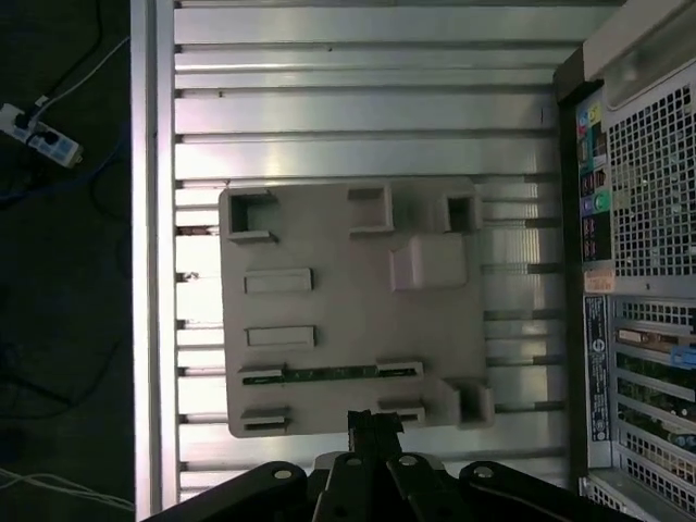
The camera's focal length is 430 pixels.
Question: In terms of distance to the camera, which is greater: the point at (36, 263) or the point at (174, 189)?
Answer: point at (36, 263)

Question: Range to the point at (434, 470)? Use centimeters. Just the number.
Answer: 10.9

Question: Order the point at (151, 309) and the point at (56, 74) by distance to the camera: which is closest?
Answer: point at (151, 309)

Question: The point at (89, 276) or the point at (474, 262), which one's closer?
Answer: point at (474, 262)

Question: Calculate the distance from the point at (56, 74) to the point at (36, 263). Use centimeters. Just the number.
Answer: 52.8

